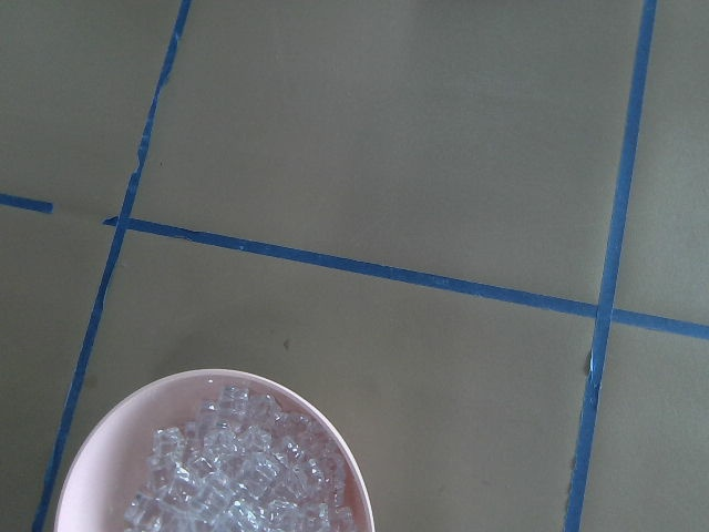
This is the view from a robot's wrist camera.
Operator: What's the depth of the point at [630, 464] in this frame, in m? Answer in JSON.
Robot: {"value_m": 0.367}
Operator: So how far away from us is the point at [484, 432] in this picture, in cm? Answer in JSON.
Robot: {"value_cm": 38.5}
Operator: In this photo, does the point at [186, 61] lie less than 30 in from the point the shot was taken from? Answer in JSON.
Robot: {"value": true}
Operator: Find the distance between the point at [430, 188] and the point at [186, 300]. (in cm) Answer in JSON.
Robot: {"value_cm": 22.5}
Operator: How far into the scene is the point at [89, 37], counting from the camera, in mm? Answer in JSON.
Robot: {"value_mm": 492}
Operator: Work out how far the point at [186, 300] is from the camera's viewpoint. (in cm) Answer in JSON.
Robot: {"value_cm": 43.5}
